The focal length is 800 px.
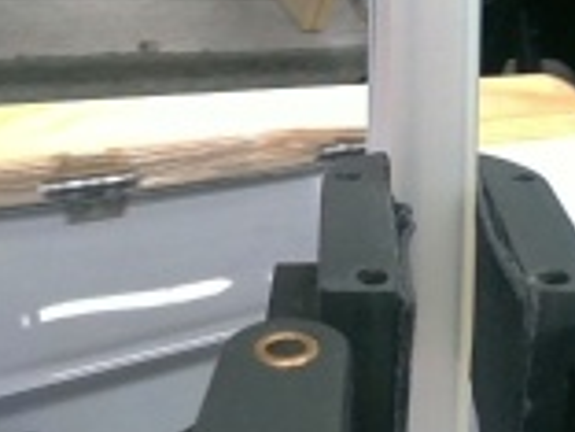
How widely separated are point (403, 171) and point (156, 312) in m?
0.251

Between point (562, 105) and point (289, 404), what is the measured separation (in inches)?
23.82

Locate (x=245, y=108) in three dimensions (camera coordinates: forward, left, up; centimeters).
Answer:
(50.2, 2.5, 6.7)

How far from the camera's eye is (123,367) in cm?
32.9

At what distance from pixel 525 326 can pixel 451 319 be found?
17 mm

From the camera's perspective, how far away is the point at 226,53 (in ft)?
5.276

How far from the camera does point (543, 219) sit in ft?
0.296

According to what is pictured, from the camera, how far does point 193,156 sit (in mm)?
451

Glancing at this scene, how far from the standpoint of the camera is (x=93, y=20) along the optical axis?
157.3 centimetres

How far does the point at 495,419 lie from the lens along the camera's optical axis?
8.8 cm

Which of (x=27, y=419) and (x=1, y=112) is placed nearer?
(x=27, y=419)

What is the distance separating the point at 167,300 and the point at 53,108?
0.590 ft

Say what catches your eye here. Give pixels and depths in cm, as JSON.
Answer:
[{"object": "case", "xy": [425, 12], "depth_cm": 9.1}]

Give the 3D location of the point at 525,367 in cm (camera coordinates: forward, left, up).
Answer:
(7.9, -2.4, -1.5)

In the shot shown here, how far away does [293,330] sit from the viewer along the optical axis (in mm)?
75

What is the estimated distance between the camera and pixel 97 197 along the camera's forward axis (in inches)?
10.20

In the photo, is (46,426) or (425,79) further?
(46,426)

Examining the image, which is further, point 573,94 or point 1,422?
point 573,94
